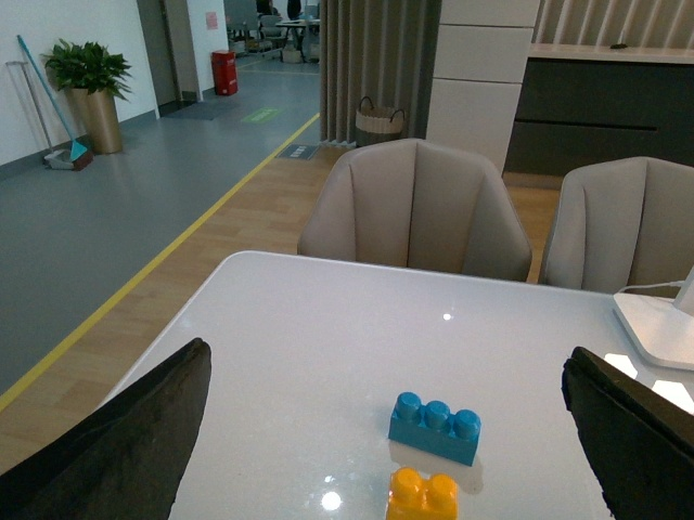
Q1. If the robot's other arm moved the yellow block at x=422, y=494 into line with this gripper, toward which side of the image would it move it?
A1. left

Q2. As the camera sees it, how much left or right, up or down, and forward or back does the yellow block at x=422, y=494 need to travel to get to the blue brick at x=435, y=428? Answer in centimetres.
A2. right: 2.6; up: 3.3; forward: 6.9

